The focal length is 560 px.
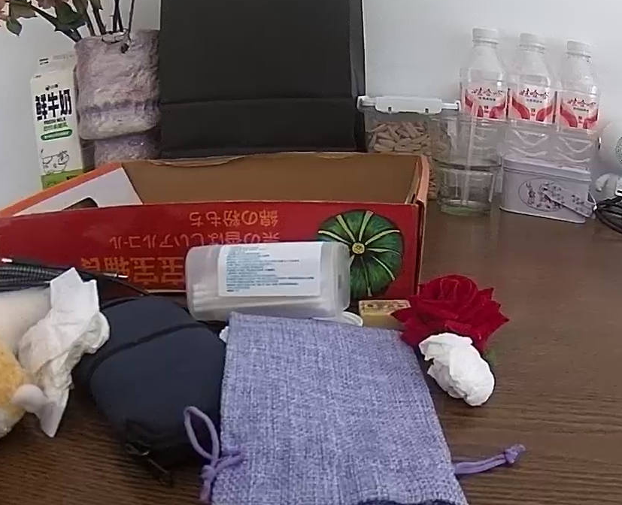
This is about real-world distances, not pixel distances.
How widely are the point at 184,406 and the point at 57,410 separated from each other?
75 millimetres

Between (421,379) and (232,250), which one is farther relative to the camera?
(232,250)

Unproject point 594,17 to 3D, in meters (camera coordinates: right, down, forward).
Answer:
(0.377, -0.352, 0.661)

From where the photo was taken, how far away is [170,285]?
1.270ft

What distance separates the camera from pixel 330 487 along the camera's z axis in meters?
0.181

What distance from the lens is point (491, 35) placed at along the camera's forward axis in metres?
0.669

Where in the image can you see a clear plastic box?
(270, 282)

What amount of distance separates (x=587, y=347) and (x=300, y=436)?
0.679 feet

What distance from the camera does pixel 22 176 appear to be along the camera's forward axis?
92.2 centimetres

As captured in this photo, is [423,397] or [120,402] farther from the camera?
[423,397]

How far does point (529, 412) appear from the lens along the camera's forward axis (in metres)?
0.249

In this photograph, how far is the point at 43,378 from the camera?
23.8 cm

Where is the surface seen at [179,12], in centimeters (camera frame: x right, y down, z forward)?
(-16.9, -32.7, 68.1)

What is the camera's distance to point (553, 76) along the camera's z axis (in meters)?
0.676

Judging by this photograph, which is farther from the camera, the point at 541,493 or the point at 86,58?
the point at 86,58

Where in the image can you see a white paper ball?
(461, 367)

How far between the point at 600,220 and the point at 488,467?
50.3cm

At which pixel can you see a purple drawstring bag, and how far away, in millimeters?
[329, 421], 216 millimeters

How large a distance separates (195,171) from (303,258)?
337mm

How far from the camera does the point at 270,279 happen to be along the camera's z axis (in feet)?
0.977
